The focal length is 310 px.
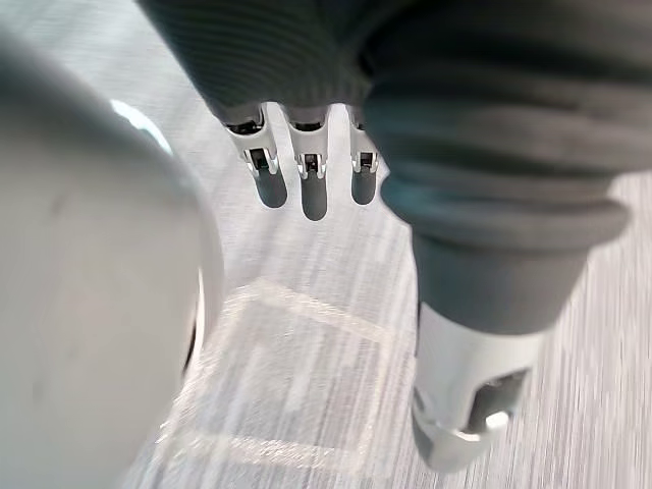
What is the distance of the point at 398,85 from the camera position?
0.166ft

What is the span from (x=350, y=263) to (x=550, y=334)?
80.6cm

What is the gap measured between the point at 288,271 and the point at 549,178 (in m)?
0.48

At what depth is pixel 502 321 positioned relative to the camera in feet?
0.20

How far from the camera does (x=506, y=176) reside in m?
0.05

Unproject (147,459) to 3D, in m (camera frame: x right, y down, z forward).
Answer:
(-0.241, 0.261, 0.382)

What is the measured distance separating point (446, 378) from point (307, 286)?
46.0 cm

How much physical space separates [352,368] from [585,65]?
0.57m

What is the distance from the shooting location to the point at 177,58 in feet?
0.23

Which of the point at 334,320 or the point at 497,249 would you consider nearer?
the point at 497,249

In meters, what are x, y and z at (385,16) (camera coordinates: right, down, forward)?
(0.007, -0.033, 0.044)

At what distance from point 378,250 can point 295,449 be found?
379 millimetres

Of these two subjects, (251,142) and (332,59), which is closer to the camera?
(332,59)

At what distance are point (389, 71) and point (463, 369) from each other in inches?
2.52

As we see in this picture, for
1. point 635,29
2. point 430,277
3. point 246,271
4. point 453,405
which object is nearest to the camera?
point 635,29

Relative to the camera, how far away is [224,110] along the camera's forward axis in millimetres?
93

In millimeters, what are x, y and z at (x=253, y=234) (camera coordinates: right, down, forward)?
(-134, -28, 485)

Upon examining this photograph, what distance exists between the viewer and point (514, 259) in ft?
0.18

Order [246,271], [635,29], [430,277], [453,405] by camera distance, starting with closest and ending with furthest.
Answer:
[635,29], [430,277], [453,405], [246,271]

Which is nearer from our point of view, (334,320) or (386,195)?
(386,195)

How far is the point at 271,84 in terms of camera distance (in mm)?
69

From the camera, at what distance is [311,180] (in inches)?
7.18

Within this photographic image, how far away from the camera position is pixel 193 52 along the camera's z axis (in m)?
0.06
